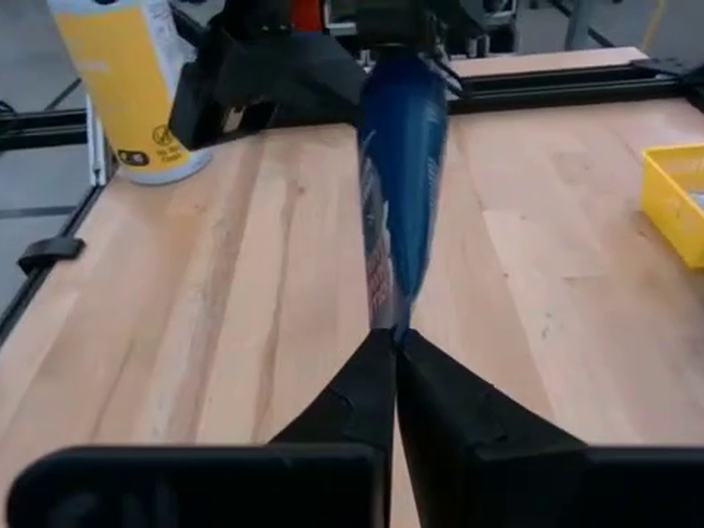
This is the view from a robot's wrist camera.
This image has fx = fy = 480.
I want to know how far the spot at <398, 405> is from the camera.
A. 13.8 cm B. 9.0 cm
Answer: B
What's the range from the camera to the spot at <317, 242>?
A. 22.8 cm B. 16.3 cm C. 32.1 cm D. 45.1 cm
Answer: D
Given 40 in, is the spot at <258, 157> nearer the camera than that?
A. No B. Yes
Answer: B
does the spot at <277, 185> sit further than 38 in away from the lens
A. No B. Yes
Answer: A
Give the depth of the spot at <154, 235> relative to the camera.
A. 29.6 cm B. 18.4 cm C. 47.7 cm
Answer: C
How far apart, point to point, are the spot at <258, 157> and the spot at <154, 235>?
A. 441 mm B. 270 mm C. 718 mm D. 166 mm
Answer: D
